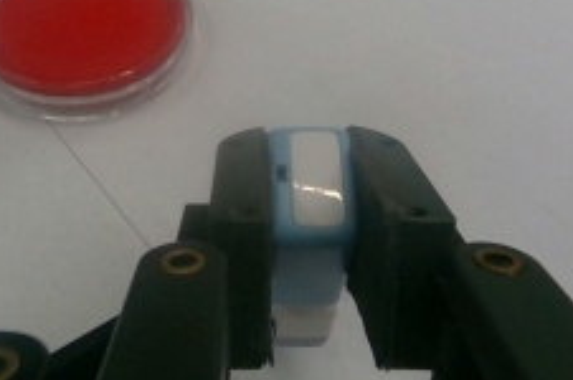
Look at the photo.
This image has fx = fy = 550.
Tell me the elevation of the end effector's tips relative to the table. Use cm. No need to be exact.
6 cm

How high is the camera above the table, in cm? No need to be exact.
16 cm

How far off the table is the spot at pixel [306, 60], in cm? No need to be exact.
0 cm

